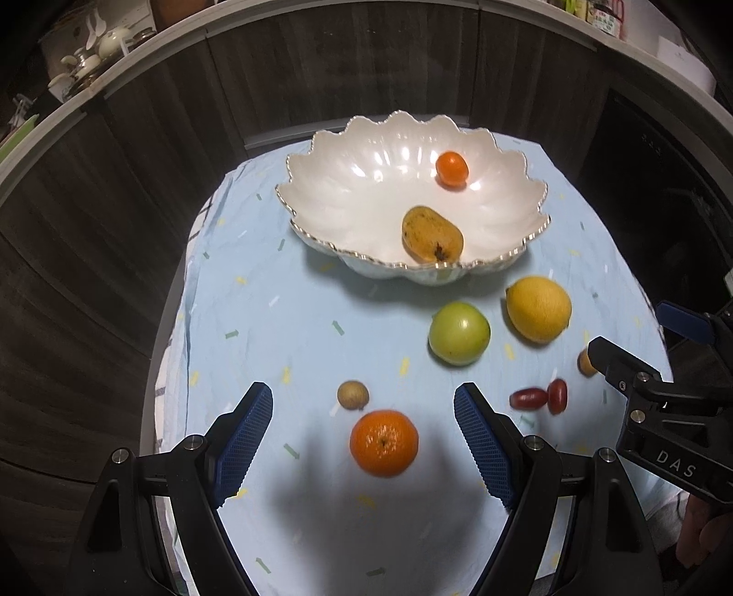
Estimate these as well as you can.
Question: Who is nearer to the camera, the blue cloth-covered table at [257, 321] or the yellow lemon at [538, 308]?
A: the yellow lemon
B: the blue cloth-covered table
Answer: A

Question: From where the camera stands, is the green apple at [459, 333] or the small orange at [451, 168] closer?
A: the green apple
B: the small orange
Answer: A

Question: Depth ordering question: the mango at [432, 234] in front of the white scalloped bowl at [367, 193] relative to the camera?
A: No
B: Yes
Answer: B

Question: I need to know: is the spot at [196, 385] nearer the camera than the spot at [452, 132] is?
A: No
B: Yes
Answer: B

